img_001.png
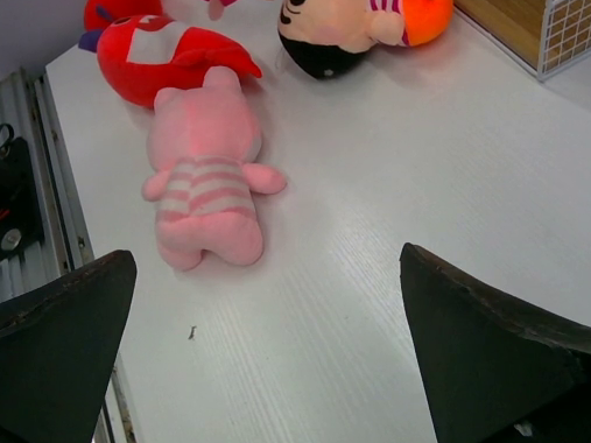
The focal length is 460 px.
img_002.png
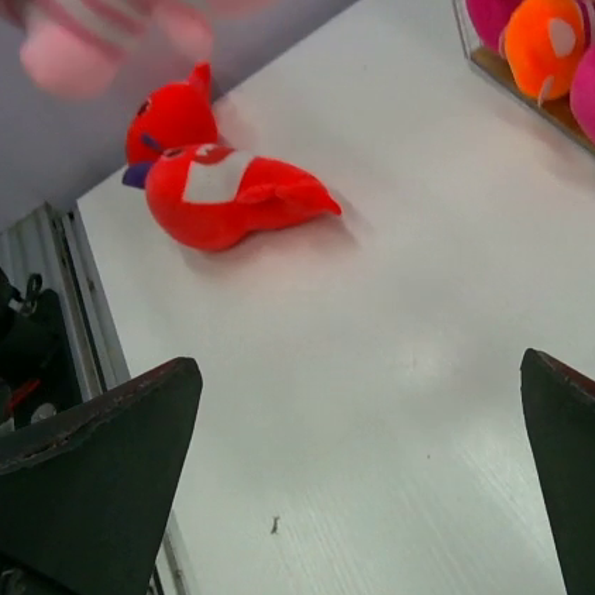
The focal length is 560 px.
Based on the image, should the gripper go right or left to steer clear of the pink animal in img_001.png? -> Right
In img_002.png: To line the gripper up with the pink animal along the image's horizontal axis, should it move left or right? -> Left
